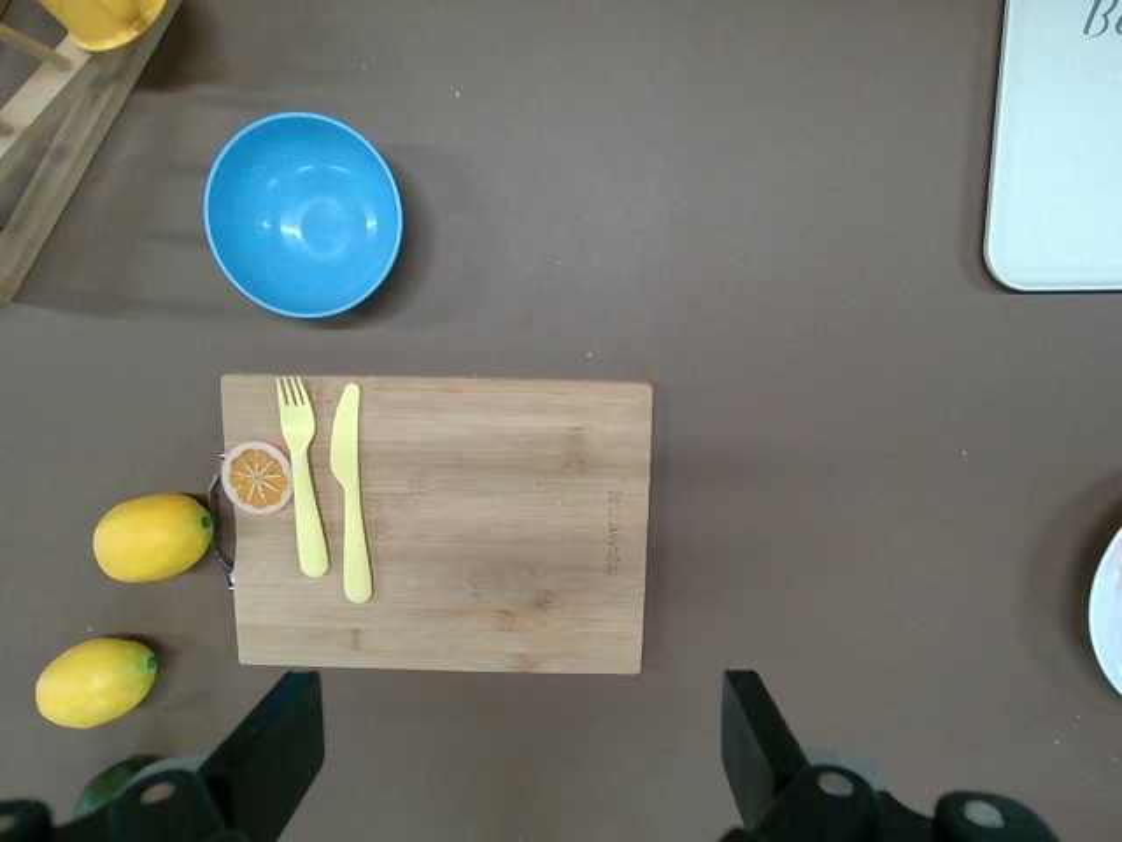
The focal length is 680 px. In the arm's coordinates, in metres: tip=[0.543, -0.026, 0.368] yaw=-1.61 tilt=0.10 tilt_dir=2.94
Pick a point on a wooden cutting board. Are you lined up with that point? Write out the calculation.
Wooden cutting board: at (509, 486)
Spot straight below the gripper: (561, 418)
Offset right in the picture ≈ -0.042 m
Offset up in the picture ≈ -0.053 m
Picture right, in the arm's axes = (cos(yaw), sin(yaw)) = (cos(-1.61), sin(-1.61)) = (-0.039, -0.999)
Picture up, in the arm's axes = (-sin(yaw), cos(yaw)) = (0.999, -0.039)
Move = offset right * picture right + offset up * picture up = -0.042 * (-0.039, -0.999) + (-0.053) * (0.999, -0.039) = (-0.051, 0.044) m
New position = tip + move = (0.543, -0.026) + (-0.051, 0.044) = (0.492, 0.018) m
Distance to move = sqrt((-0.051)^2 + 0.044^2) = 0.067 m
Lined up (within 0.02 m)? 0.067 >= 0.02, so no
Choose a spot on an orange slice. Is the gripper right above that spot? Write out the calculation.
Orange slice: at (255, 465)
Spot straight below the gripper: (561, 418)
Offset right in the picture ≈ -0.240 m
Offset up in the picture ≈ -0.032 m
Picture right, in the arm's axes = (cos(yaw), sin(yaw)) = (cos(-1.61), sin(-1.61)) = (-0.039, -0.999)
Picture up, in the arm's axes = (-sin(yaw), cos(yaw)) = (0.999, -0.039)
Move = offset right * picture right + offset up * picture up = -0.240 * (-0.039, -0.999) + (-0.032) * (0.999, -0.039) = (-0.023, 0.241) m
New position = tip + move = (0.543, -0.026) + (-0.023, 0.241) = (0.520, 0.215) m
Distance to move = sqrt((-0.023)^2 + 0.241^2) = 0.242 m
Lined up (within 0.02 m)? 0.242 >= 0.02, so no
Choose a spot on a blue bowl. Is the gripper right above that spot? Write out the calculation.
Blue bowl: at (302, 202)
Spot straight below the gripper: (561, 418)
Offset right in the picture ≈ -0.190 m
Offset up in the picture ≈ 0.165 m
Picture right, in the arm's axes = (cos(yaw), sin(yaw)) = (cos(-1.61), sin(-1.61)) = (-0.039, -0.999)
Picture up, in the arm's axes = (-sin(yaw), cos(yaw)) = (0.999, -0.039)
Move = offset right * picture right + offset up * picture up = -0.190 * (-0.039, -0.999) + 0.165 * (0.999, -0.039) = (0.172, 0.183) m
New position = tip + move = (0.543, -0.026) + (0.172, 0.183) = (0.715, 0.157) m
Distance to move = sqrt(0.172^2 + 0.183^2) = 0.251 m
Lined up (within 0.02 m)? 0.251 >= 0.02, so no
